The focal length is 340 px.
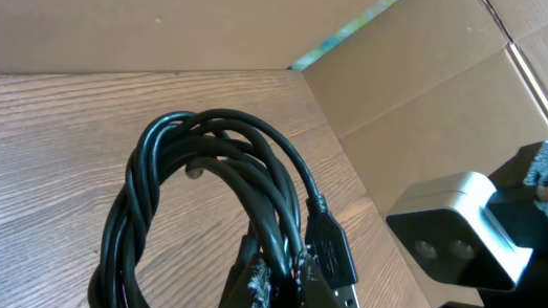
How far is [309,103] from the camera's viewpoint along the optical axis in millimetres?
887

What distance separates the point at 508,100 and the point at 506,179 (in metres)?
0.70

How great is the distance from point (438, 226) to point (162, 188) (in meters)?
0.39

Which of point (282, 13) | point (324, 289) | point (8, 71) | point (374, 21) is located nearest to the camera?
point (324, 289)

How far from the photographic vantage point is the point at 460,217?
12.2 cm

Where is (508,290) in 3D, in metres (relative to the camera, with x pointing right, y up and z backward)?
(0.091, -0.053, -0.127)

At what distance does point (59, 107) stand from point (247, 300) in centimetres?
43.1

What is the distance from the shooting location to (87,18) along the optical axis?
1.213ft

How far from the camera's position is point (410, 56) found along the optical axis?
77.6cm

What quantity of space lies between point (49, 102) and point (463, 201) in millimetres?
440

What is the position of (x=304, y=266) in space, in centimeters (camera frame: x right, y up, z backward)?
(0.7, -2.7, -8.3)

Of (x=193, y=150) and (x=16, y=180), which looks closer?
(x=193, y=150)

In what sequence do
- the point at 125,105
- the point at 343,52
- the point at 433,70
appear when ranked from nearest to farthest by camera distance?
the point at 125,105 → the point at 433,70 → the point at 343,52

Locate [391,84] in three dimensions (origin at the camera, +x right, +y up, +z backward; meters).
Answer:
(0.285, 0.169, -0.812)

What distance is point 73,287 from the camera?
13.41 inches

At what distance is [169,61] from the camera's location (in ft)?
1.77

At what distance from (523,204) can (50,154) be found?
42.4cm

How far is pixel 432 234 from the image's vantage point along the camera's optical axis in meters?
0.14

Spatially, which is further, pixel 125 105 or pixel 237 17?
pixel 237 17

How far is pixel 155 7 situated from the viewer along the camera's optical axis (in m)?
0.41

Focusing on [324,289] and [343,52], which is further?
[343,52]

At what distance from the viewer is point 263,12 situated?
0.55m

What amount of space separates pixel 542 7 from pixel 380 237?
0.60 metres
